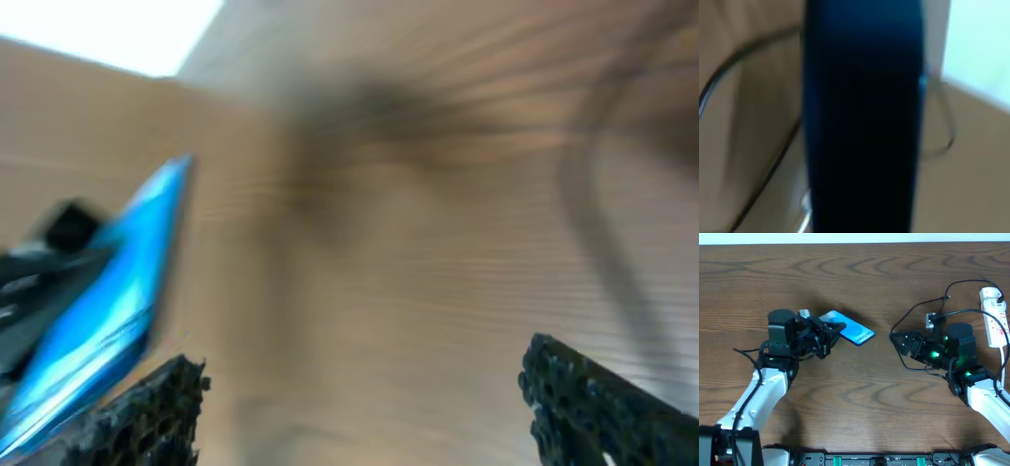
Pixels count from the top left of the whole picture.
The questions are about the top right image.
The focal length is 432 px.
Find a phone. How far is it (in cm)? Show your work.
Position in the image: (863, 143)
Endpoints: (808, 163), (916, 163)
Apparent size = 916 - 808 = 108 px
Physical size ≈ 1.2 cm
Depth = focal length × physical size / apparent size = 432 × 1.2 / 108 = 4.8 cm
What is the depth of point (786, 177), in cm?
48.6
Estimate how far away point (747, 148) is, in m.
0.363
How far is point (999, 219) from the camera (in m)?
0.938
